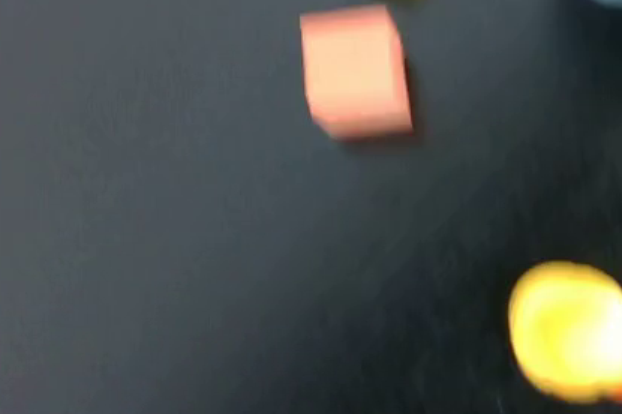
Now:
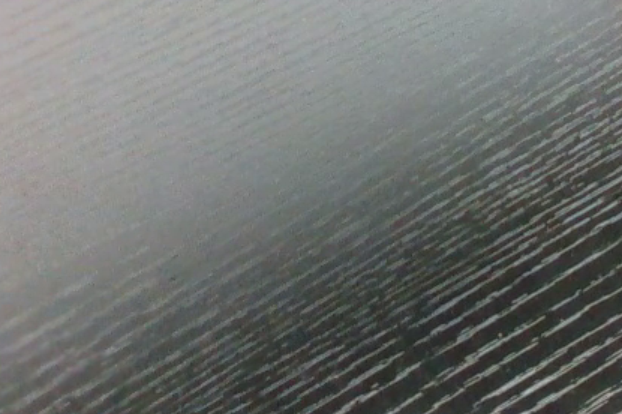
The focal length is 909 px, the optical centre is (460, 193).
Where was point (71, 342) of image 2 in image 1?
out of view
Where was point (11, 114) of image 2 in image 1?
out of view
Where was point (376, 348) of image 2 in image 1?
out of view
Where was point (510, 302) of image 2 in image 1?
out of view
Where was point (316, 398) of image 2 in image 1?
out of view
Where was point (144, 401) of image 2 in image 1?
out of view
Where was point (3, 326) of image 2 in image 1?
out of view
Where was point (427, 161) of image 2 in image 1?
out of view
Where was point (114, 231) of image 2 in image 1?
out of view
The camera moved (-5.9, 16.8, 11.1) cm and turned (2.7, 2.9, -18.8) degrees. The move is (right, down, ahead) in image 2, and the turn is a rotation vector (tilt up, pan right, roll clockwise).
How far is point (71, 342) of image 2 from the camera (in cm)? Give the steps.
Same point in image 1: out of view, so can't triangulate
Depth ≈ 21.4 cm
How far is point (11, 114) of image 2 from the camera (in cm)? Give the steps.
Same point in image 1: out of view, so can't triangulate
Depth ≈ 23.3 cm
